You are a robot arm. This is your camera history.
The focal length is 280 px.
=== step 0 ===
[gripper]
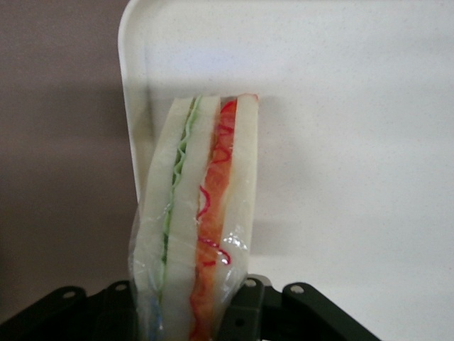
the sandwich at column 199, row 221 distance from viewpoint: 4.2 in
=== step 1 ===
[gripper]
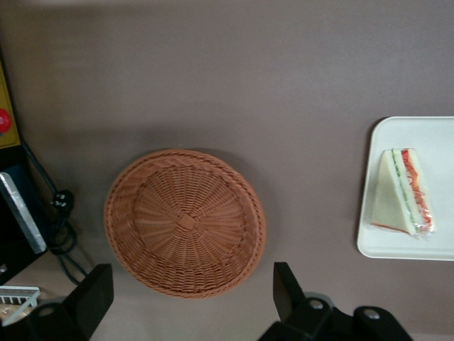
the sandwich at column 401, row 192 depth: 17.5 in
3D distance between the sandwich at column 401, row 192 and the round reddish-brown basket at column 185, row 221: 14.9 in
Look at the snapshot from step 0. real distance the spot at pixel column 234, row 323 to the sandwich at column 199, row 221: 1.5 in
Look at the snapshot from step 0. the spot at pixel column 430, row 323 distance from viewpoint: 8.3 in
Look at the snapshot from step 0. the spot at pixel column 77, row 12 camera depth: 6.1 in
